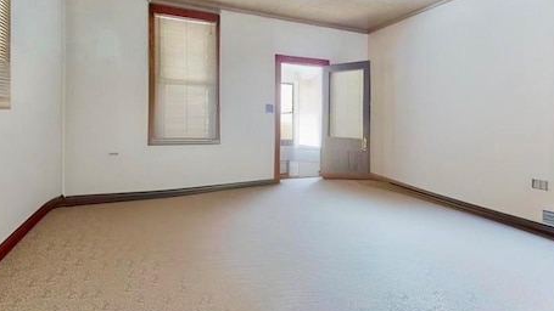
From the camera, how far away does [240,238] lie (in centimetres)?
295

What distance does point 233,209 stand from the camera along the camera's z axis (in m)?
3.97

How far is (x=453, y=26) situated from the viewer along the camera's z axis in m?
4.36

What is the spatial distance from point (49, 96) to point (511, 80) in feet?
15.7

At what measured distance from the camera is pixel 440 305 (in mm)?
1871

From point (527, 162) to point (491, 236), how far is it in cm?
93

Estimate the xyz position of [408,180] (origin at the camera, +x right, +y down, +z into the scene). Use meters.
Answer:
(1.97, 0.37, 5.19)

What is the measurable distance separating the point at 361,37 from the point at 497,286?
16.2ft

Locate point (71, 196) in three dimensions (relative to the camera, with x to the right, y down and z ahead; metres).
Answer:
(-2.44, 0.48, 4.14)

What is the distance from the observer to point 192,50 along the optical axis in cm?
486

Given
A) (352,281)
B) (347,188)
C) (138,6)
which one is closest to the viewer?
(352,281)

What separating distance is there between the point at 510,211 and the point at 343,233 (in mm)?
1888

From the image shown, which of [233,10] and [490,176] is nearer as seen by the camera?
[490,176]

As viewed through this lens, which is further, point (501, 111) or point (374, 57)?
point (374, 57)

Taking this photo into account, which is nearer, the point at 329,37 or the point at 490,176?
the point at 490,176

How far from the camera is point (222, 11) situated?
5003mm

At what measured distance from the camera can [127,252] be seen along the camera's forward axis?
102 inches

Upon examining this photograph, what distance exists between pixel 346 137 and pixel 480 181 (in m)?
2.54

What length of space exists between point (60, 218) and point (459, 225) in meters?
3.97

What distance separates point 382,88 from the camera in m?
5.73

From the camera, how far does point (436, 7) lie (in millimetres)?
4624

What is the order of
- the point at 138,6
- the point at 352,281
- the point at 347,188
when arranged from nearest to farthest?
1. the point at 352,281
2. the point at 138,6
3. the point at 347,188

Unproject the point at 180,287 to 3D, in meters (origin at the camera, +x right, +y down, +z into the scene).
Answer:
(-0.56, 0.78, 2.04)
